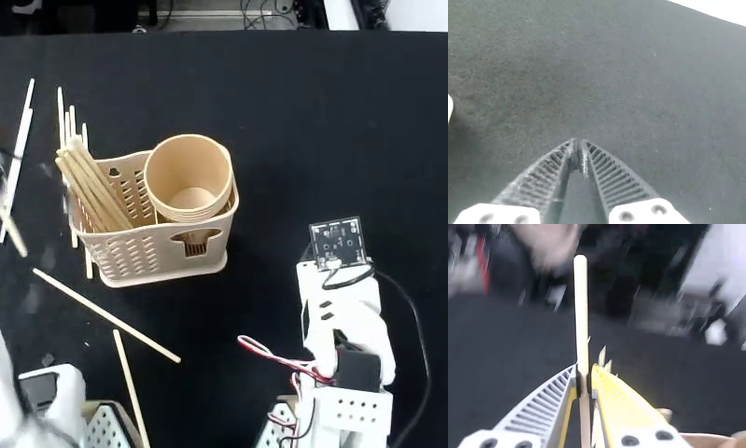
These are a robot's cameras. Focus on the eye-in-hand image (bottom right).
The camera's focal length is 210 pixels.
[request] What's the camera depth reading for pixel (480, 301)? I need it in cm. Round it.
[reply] 55 cm
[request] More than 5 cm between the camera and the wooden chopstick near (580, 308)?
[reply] yep
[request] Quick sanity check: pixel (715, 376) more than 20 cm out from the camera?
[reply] yep
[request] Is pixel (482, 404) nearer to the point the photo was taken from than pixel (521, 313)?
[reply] yep
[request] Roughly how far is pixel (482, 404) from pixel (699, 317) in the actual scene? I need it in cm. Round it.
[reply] 168 cm
